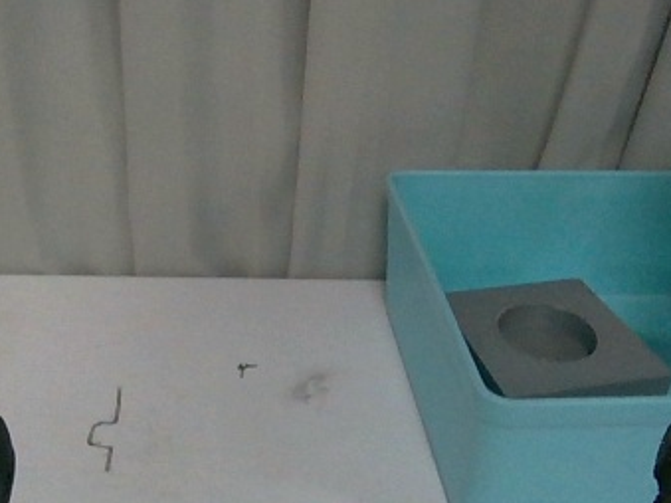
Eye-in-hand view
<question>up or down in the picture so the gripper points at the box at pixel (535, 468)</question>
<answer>down</answer>
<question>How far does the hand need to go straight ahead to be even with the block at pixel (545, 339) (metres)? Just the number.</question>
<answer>0.271</answer>
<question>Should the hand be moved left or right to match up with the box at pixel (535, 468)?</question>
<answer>right</answer>
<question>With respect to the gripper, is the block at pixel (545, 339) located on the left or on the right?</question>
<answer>right</answer>
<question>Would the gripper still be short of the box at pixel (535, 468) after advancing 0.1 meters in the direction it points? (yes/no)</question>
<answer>Yes.</answer>
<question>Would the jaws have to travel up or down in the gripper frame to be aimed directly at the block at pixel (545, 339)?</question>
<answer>down</answer>
